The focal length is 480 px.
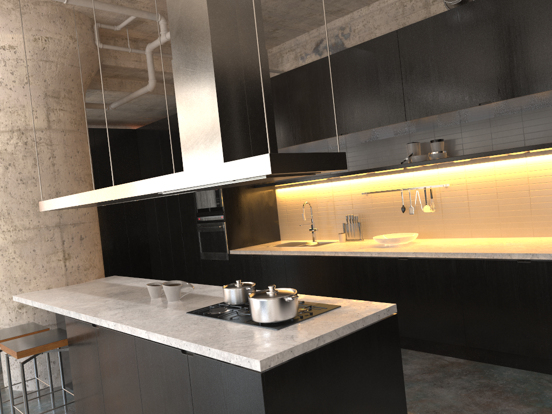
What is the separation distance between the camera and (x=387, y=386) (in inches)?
98.7

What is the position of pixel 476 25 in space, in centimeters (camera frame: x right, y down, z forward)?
(163, -147, 388)

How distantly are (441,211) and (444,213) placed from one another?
42mm

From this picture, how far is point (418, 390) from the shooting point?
370 cm

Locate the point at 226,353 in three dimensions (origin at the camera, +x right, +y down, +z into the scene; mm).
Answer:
(-215, 639, 2079)

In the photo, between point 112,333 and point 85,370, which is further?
point 85,370

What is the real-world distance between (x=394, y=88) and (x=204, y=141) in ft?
8.36

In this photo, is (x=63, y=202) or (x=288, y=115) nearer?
(x=63, y=202)

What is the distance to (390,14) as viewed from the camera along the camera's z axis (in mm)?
5579

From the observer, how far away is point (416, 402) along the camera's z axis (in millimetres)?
3488

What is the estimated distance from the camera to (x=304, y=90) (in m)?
5.28

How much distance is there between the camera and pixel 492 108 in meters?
4.18

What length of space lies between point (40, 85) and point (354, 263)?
3.60 m

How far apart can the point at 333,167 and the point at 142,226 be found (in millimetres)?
6271

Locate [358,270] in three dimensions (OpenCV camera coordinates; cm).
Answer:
(86, 66, 496)

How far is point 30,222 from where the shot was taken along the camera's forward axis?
4.59m

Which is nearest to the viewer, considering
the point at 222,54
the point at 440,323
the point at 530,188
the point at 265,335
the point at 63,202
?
the point at 265,335

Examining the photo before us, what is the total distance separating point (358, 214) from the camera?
6155 millimetres

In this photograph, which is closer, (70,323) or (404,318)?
(70,323)

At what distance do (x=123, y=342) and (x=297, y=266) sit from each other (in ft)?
9.90

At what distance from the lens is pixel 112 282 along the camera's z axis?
15.3 ft

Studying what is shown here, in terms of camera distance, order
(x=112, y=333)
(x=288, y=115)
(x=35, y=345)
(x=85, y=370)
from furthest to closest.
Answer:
(x=288, y=115), (x=35, y=345), (x=85, y=370), (x=112, y=333)

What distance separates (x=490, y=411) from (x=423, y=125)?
108 inches
